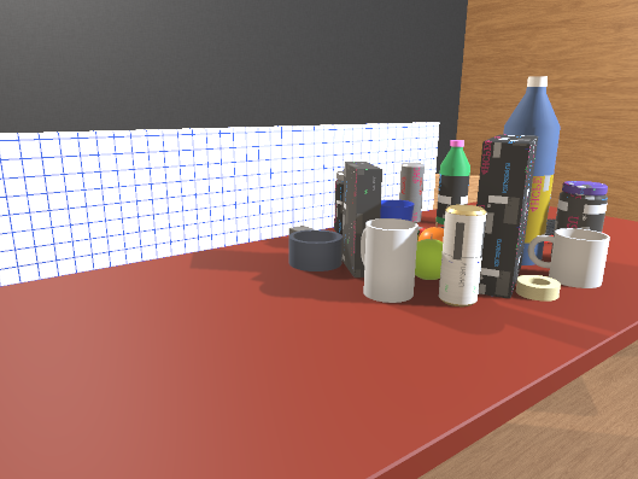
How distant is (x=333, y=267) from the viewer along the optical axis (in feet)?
2.79

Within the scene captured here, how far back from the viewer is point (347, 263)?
85.2 cm

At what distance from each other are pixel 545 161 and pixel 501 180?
19.0 centimetres

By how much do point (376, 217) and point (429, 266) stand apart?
0.358ft

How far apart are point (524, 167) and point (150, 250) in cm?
81.5

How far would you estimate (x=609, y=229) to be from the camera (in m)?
1.14

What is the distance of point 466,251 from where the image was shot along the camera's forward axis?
678 mm

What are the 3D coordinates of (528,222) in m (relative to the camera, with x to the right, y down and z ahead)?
(0.355, -0.028, 0.864)

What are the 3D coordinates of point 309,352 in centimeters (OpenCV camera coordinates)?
(-1.1, 12.7, 57.0)

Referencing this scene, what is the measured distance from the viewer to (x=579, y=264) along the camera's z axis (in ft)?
2.53

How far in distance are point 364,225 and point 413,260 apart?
11.1 centimetres

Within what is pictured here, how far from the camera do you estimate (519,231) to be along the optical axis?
2.320 feet

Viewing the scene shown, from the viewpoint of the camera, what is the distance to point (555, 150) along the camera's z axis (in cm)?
84.5

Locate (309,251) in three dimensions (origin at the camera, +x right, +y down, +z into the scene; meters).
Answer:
(-0.015, 0.020, 0.834)

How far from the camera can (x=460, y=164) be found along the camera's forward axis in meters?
1.13

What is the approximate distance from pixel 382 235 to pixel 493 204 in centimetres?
16.4

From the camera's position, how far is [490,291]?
29.24 inches

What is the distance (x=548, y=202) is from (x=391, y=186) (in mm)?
743
